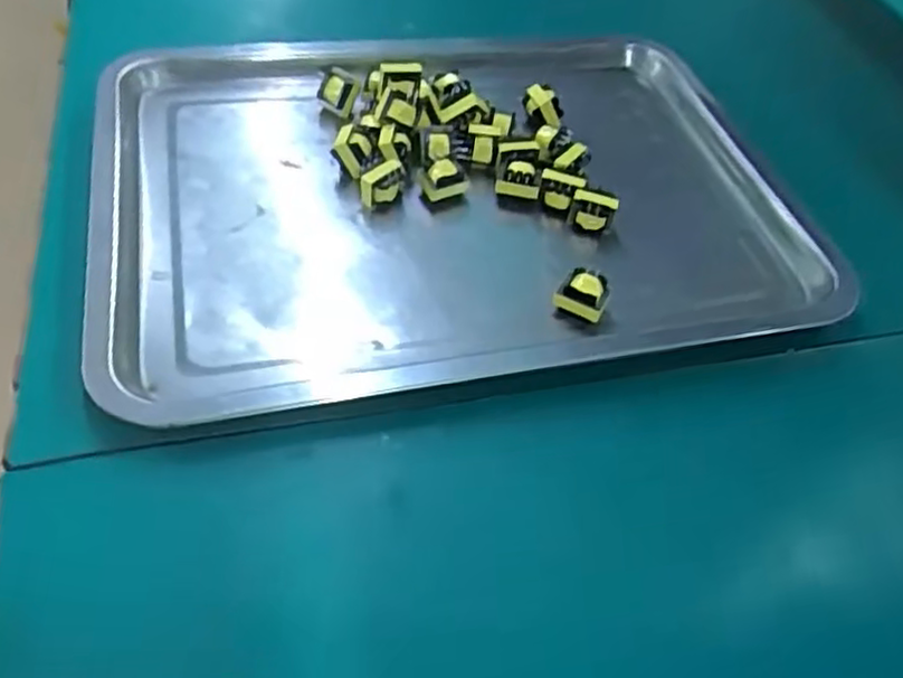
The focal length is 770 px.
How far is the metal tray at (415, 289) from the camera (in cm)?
43.3
